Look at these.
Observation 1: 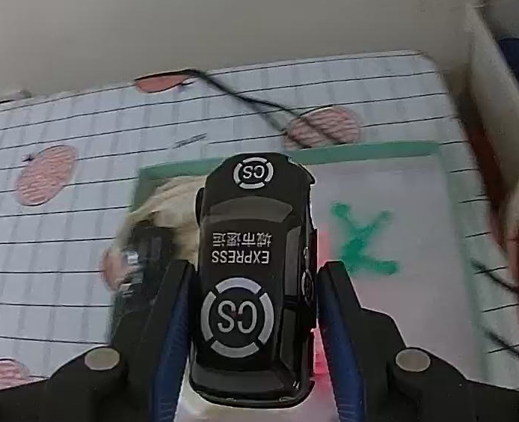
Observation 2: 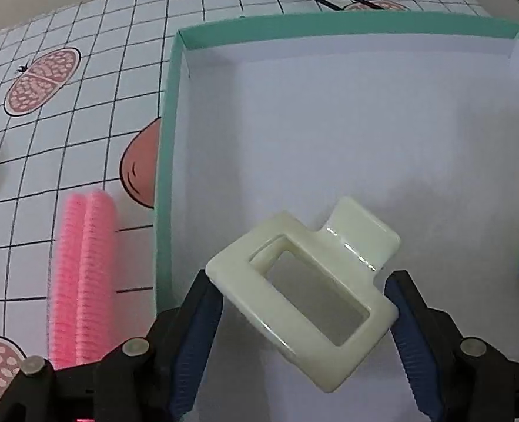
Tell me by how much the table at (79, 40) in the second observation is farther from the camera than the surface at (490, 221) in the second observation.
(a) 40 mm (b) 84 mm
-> (b)
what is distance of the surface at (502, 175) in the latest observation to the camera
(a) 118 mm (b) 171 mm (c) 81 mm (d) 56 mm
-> (b)
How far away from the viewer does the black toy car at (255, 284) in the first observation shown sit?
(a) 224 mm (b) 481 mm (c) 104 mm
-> (c)
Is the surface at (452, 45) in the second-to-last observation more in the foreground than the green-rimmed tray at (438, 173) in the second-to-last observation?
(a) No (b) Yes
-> (a)
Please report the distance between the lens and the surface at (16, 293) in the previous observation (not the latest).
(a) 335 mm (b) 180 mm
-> (a)
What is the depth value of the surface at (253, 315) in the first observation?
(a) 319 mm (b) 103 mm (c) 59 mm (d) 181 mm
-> (b)
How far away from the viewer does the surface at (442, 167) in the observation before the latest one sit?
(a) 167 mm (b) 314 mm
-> (b)
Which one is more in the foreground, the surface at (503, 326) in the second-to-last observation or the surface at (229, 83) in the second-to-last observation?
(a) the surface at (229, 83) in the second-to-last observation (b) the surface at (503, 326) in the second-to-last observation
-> (b)
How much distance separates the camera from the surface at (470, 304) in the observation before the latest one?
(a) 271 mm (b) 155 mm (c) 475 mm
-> (a)
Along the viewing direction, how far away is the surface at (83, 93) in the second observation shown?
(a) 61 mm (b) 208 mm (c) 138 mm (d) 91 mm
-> (b)
